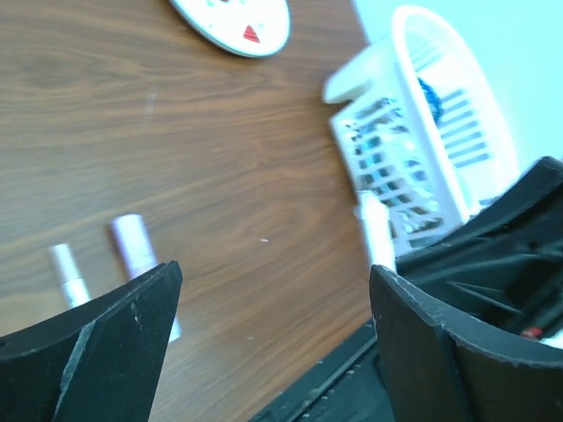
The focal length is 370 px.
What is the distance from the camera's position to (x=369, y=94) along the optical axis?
0.505 m

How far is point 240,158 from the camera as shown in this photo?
44.8 cm

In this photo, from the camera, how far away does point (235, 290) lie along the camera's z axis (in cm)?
39.8

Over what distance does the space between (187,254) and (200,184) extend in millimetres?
78

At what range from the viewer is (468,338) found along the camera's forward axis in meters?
0.075

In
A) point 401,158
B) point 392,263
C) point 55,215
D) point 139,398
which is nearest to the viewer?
point 139,398

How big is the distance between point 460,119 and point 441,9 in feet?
0.715

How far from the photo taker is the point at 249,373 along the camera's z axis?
0.384m

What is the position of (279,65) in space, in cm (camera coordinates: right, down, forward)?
(-0.2, -21.2, 54.2)

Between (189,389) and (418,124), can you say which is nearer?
(189,389)

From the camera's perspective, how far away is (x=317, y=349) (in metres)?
0.453

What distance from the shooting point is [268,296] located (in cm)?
42.4

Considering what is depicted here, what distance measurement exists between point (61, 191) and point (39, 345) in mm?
281

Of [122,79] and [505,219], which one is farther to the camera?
[122,79]

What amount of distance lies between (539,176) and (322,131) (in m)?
0.388

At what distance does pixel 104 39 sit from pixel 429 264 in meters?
0.368

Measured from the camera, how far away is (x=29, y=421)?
64 mm

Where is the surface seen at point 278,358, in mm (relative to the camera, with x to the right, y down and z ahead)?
(-3, 164, 413)

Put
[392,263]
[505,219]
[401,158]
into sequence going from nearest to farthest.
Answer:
[392,263] → [505,219] → [401,158]

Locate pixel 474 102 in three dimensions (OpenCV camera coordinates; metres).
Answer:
(0.358, -0.201, 0.674)

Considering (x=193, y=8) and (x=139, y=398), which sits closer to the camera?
(x=139, y=398)

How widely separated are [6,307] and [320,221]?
1.159 feet

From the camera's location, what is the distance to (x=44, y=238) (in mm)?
297
